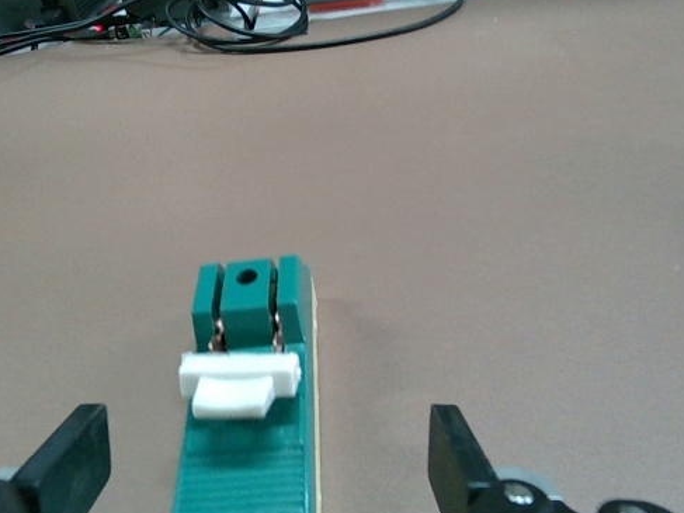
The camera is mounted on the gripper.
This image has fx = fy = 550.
the load switch at 249,470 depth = 174 mm
measured depth of the surface at 128,20 = 582 mm
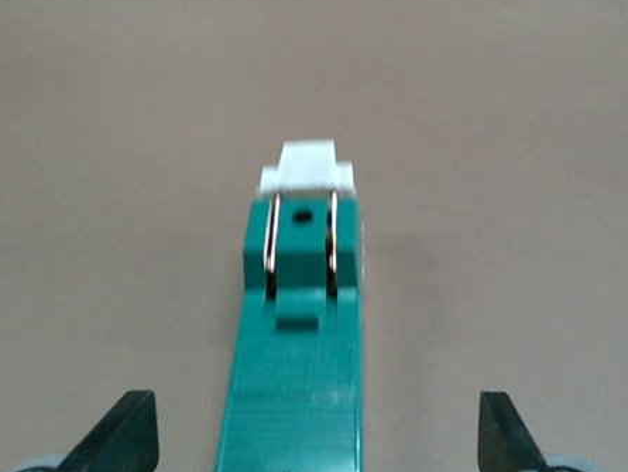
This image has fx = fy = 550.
the surface at 593,222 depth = 258 mm
measured depth of the load switch at 297,372 = 181 mm
